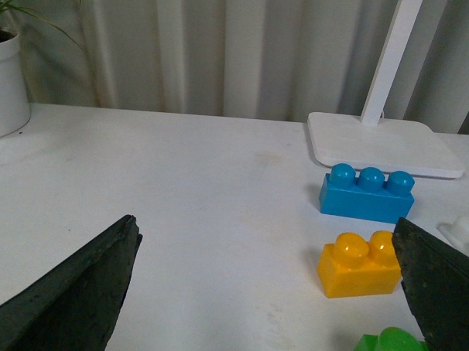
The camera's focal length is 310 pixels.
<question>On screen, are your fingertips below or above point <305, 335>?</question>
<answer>The fingertips appear above point <305, 335> in the image.</answer>
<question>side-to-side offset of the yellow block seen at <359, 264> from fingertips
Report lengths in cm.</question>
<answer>Just about 9.5 centimeters right.</answer>
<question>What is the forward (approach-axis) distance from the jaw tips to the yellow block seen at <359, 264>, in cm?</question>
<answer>About 10.4 centimeters along the axis.</answer>
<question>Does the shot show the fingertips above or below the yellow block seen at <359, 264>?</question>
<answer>The fingertips appear above the yellow block seen at <359, 264> in the shot.</answer>
